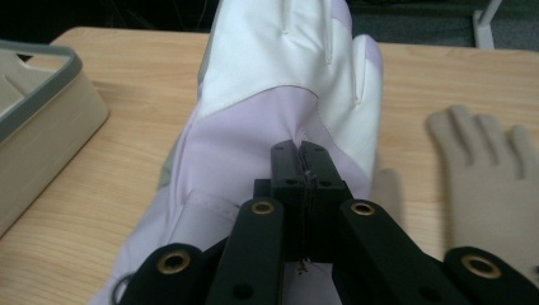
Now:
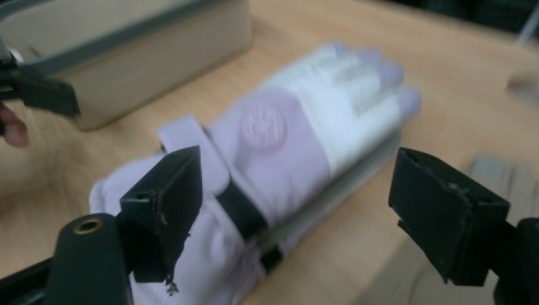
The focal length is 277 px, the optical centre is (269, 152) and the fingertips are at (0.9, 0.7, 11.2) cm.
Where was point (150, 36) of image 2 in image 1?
out of view
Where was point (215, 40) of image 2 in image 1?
[67, 126]
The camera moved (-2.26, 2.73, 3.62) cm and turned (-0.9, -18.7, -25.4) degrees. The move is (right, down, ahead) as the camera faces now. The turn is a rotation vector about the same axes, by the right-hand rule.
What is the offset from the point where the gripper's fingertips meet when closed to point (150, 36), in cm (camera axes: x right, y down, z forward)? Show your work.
In image 1: out of view, so can't triangulate
Depth ≈ 27.4 cm
Right of the camera = (x - centre x) × depth / focal length = (150 - 269) × 27.4 / 277 = -11.8 cm
Down from the camera = (y - centre y) × depth / focal length = (36 - 152) × 27.4 / 277 = -11.5 cm
Offset = (right, down, depth) - fingertips = (-11.8, -11.5, 27.4) - (0.9, 0.7, 11.2) = (-12.7, -12.2, 16.2) cm
Between the fingers? no
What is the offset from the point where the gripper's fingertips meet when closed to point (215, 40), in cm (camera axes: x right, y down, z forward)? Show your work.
In image 1: (67, 126)
Lens distortion: small
Without the rotation = (67, 126) rotated by (0.9, 18.7, 25.4) degrees = (205, 71)
Shift in y = 71 - 40 = 31 px
Pixels from centre = 71 - 152 = -81 px
Depth = (focal length × move down - pixels from centre × move ahead) / shift = (277 × 2.73 - (-81) × 3.62) / 31 = (756.21 - (-293.22)) / 31 = 1049.43 / 31 = 33.9 cm
Right of the camera = (x - centre x) × depth / focal length = (215 - 269) × 33.9 / 277 = -6.6 cm
Down from the camera = (y - centre y) × depth / focal length = (40 - 152) × 33.9 / 277 = -13.7 cm
Offset = (right, down, depth) - fingertips = (-6.6, -13.7, 33.9) - (0.9, 0.7, 11.2) = (-7.5, -14.4, 22.7) cm
Between the fingers? no
